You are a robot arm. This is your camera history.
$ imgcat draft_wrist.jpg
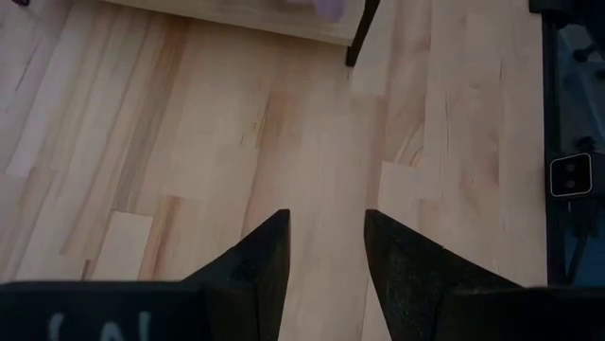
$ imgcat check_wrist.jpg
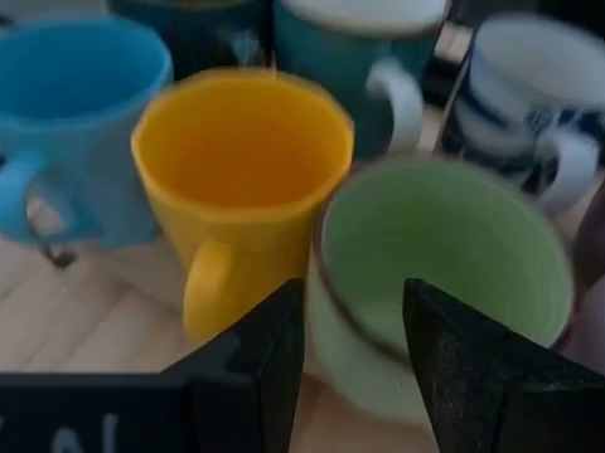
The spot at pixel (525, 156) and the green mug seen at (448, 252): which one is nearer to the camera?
the green mug seen at (448, 252)
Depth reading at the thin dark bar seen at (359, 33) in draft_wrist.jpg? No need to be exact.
approx. 315 mm
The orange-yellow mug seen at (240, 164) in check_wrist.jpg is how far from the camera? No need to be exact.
approx. 224 mm
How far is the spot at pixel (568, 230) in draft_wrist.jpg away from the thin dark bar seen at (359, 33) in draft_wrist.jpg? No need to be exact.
approx. 314 mm
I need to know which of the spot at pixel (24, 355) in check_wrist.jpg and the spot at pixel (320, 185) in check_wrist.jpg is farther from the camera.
the spot at pixel (24, 355) in check_wrist.jpg
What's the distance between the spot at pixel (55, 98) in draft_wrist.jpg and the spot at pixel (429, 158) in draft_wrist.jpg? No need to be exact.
approx. 429 mm
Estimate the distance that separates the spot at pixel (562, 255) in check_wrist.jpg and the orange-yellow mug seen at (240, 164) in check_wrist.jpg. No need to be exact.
approx. 158 mm
